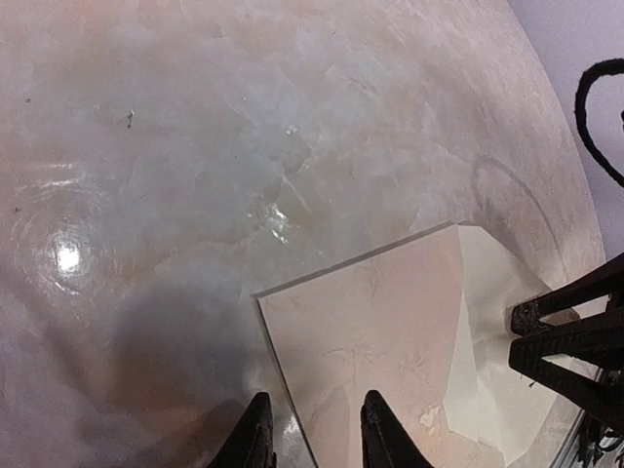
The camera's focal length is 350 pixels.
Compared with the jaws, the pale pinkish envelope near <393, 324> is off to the right.
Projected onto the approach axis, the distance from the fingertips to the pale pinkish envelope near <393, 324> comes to 0.04 m.
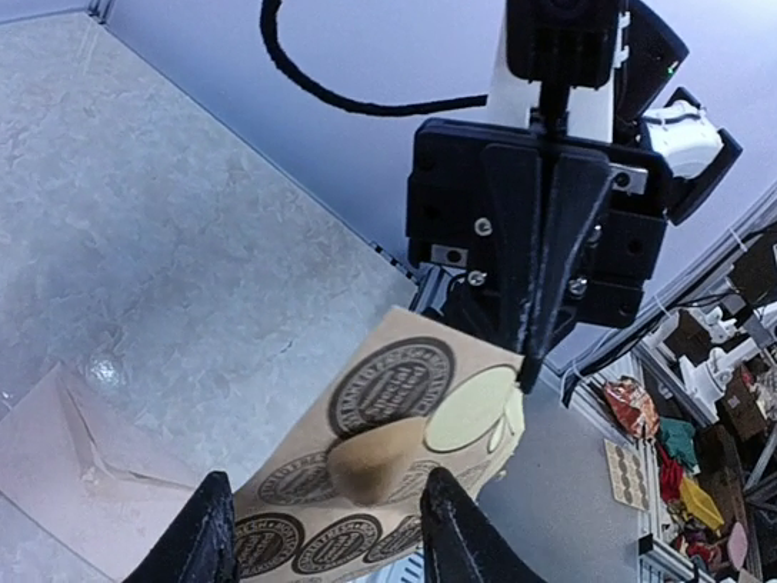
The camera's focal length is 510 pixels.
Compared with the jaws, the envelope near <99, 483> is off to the left.
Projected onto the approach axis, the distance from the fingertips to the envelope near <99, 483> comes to 0.14 m.
